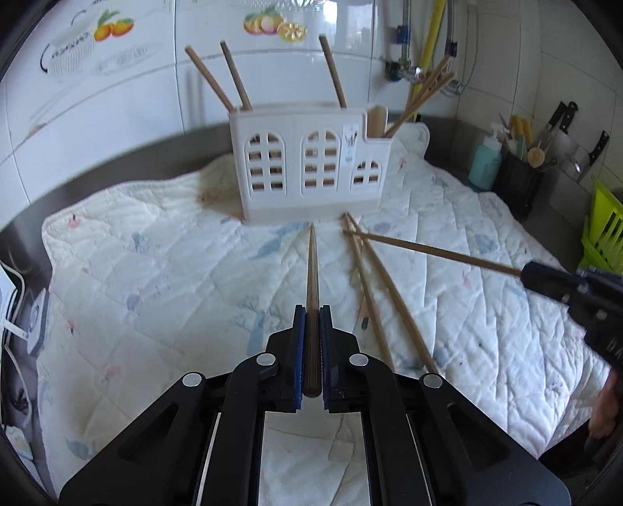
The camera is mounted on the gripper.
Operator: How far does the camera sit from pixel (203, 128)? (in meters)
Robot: approx. 0.285 meters
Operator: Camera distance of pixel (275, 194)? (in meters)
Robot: approx. 0.276 meters
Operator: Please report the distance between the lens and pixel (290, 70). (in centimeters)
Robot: approx. 29.4 centimeters
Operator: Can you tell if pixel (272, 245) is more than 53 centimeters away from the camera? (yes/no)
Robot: no
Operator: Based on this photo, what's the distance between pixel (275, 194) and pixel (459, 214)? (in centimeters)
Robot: approx. 28.6 centimeters
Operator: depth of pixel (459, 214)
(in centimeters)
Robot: approx. 33.2 centimeters
